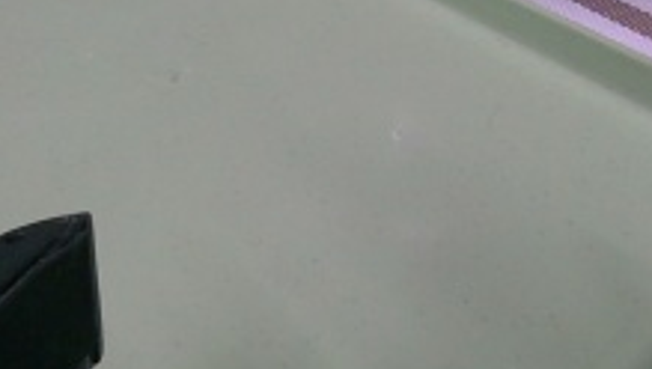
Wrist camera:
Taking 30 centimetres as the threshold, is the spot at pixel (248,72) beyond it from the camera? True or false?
false
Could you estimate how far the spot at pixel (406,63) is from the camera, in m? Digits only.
0.205
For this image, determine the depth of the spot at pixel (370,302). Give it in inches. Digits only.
6.0
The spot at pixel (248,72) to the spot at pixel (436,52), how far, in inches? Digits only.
2.4
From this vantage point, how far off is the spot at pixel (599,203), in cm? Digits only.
16.1
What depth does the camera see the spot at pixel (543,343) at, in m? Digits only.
0.140
